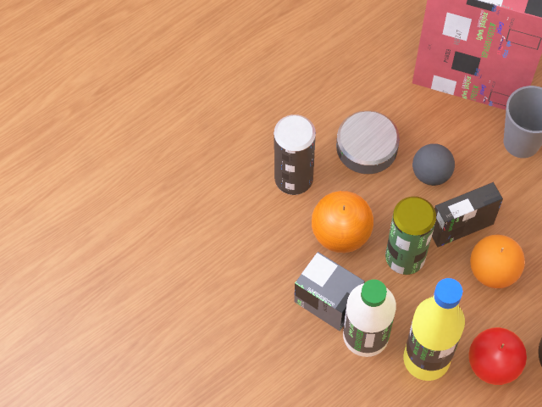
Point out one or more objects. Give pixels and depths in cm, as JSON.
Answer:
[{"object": "bottle", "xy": [368, 318], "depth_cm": 147.7}]

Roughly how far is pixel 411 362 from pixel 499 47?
42.5 cm

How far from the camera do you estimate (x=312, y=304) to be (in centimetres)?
157.7

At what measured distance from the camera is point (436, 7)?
5.184 feet

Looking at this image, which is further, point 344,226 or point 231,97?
point 231,97

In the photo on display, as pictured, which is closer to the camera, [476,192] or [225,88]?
[476,192]

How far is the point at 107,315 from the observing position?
1607 millimetres

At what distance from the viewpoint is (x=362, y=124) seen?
168.8cm

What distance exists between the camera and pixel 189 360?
157.9cm

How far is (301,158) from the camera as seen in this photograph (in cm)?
158.2

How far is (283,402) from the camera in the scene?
1555 mm

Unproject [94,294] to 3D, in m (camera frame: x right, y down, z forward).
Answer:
(-0.231, 0.119, 1.620)

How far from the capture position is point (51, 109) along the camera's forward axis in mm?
1742

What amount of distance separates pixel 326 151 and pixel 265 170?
0.292 ft

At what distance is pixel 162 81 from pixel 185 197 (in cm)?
18.8

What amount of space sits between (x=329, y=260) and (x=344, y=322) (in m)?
0.086

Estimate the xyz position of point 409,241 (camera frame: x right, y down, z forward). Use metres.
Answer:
(0.171, 0.047, 1.529)
